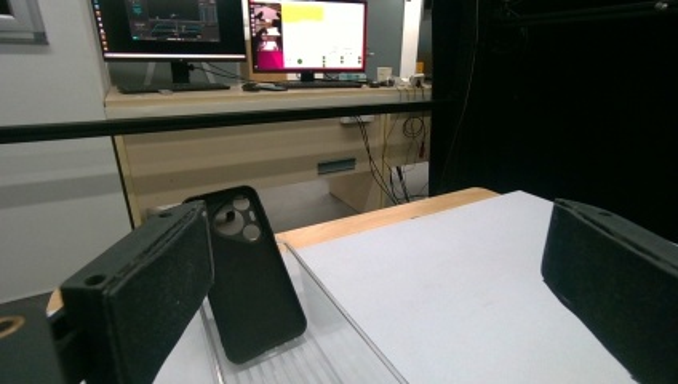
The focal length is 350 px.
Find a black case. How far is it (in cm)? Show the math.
Position in the image: (259, 319)
Endpoints: (217, 192), (270, 350)
Apparent span = √((270 - 217)² + (350 - 192)²) = 167 px
Actual span ≈ 16.6 cm
Distance from the camera = focal length × actual span / apparent span = 350 × 16.6 / 167 = 34.8 cm
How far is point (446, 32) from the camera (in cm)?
146.3
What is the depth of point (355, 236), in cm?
53.8
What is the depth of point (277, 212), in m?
2.129
